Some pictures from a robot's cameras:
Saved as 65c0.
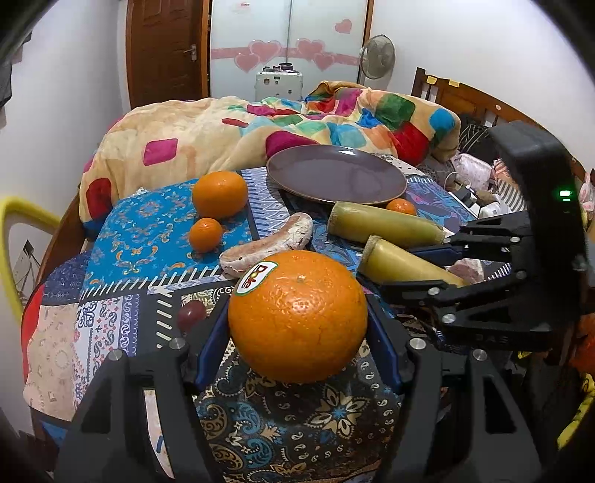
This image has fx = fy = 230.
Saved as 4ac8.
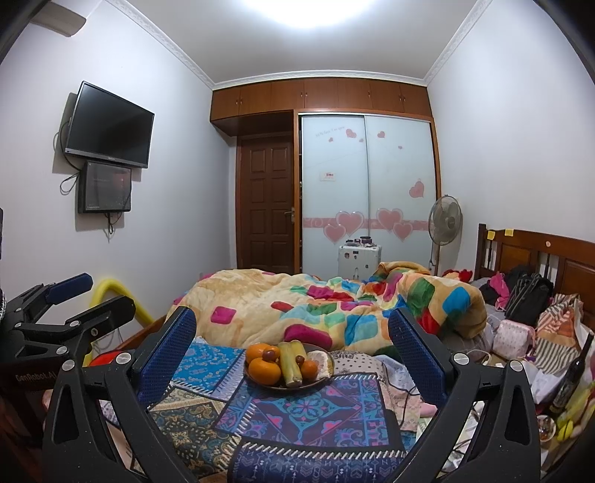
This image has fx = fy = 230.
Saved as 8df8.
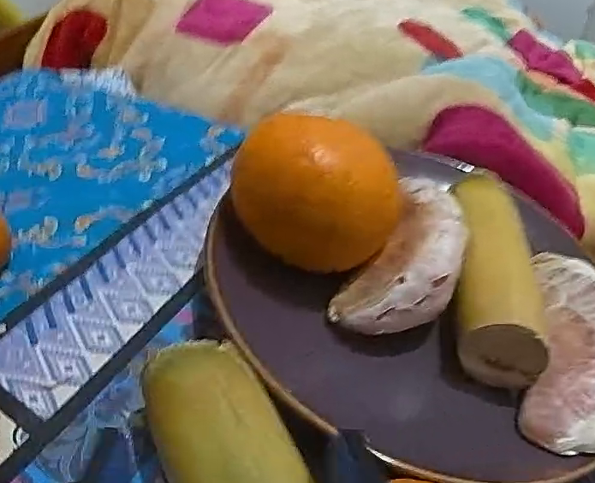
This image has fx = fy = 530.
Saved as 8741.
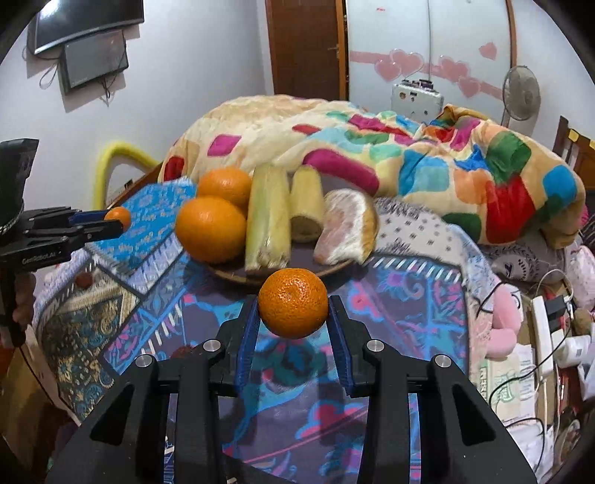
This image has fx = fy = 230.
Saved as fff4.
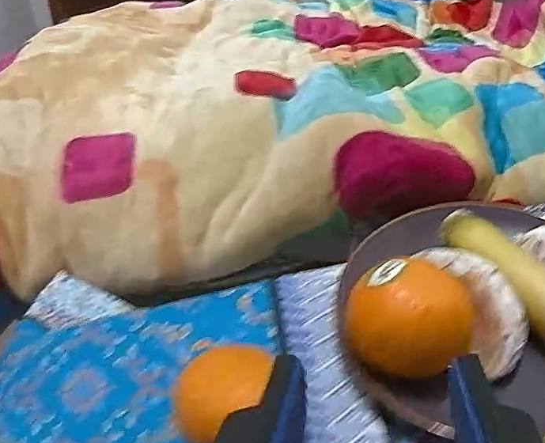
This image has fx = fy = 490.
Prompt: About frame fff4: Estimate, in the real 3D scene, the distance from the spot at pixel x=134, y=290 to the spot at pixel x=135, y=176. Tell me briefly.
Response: Close to 119 mm.

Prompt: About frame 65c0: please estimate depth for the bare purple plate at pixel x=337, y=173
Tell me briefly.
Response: 323 mm.

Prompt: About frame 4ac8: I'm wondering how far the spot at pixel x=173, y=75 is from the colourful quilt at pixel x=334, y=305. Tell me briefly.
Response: Roughly 2303 mm in a straight line.

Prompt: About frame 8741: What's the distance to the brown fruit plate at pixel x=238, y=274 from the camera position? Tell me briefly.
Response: 176 mm.

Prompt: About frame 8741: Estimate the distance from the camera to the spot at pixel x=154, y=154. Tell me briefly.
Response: About 1226 mm.

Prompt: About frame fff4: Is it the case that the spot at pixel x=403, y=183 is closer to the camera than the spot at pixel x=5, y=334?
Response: Yes.

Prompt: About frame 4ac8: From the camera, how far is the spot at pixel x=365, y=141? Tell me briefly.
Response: About 2132 mm from the camera.

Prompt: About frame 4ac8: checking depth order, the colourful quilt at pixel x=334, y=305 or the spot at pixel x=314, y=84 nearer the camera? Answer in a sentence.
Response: The colourful quilt at pixel x=334, y=305 sits closer.

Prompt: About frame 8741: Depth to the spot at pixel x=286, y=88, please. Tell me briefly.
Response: 2244 mm from the camera.

